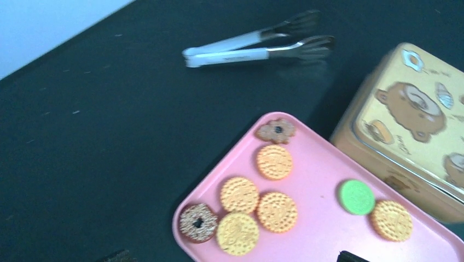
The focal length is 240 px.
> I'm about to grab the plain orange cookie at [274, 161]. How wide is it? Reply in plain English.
In reality, the plain orange cookie at [274, 161] is 46 millimetres wide.
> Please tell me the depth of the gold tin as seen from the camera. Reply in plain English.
Along the camera's viewing axis, the gold tin is 274 millimetres out.
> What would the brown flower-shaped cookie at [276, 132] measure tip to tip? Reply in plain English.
The physical length of the brown flower-shaped cookie at [276, 132] comes to roughly 51 millimetres.
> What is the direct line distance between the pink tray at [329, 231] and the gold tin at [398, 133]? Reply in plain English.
The vector from the pink tray at [329, 231] to the gold tin at [398, 133] has a length of 141 millimetres.
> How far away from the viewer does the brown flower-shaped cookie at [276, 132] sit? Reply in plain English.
The brown flower-shaped cookie at [276, 132] has a depth from the camera of 325 millimetres.
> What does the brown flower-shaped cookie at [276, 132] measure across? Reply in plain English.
To fit around the brown flower-shaped cookie at [276, 132], the fingers should spread 33 millimetres.
